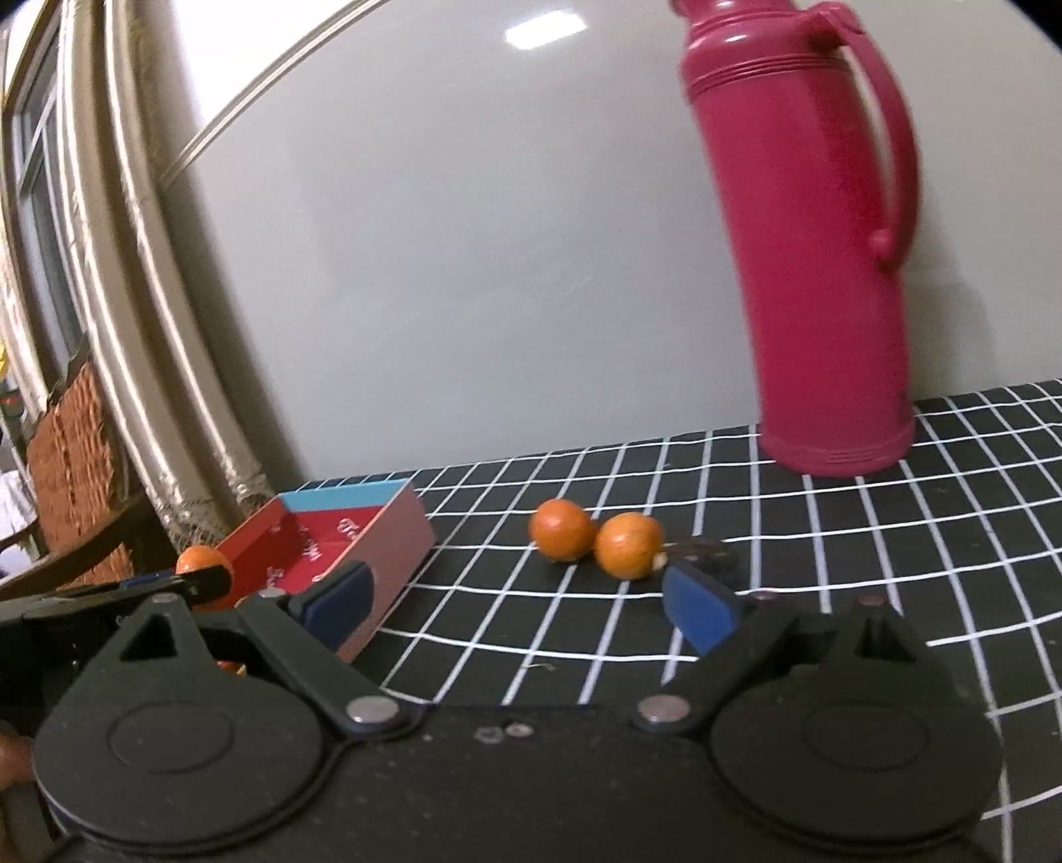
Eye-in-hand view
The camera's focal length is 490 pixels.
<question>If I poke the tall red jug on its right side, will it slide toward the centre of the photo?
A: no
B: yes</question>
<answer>B</answer>
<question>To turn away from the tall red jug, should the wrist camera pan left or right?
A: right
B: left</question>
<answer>B</answer>
